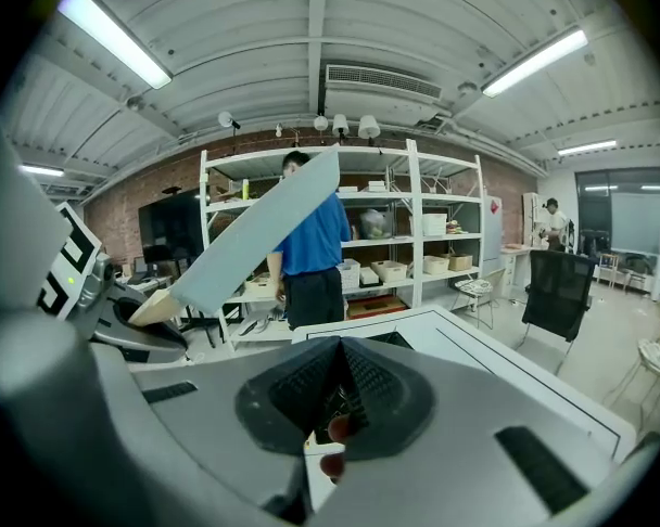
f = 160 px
Q1. Depth reading at the spot at pixel x=447, y=156 (m)?
A1. About 1.93 m.

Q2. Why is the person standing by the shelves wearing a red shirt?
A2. The shirt is actually blue, not red.

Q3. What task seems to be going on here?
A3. A long, pale blade-like object with a light tan end is up in front of the camera, perhaps being handled by a gripper, but the exact task isn't clear.

Q4. please estimate depth for the spot at pixel x=352, y=331
I need it in m.
A4. About 0.55 m.

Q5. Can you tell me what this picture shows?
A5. It's a wide-angle view past a grey gripper into a workshop-like room, with a pale flat-sided object angled in front, a person standing by white shelves full of bins, and another person in the background at the right.

Q6. Which is closest to the camera between the spot at pixel x=480, y=241 and the point at x=261, y=235?
A6. The point at x=261, y=235.

Q7. If I drew a straight line from the point at x=261, y=235 to the spot at pixel x=352, y=331, how long would it be (m)?
A7. About 0.52 m.

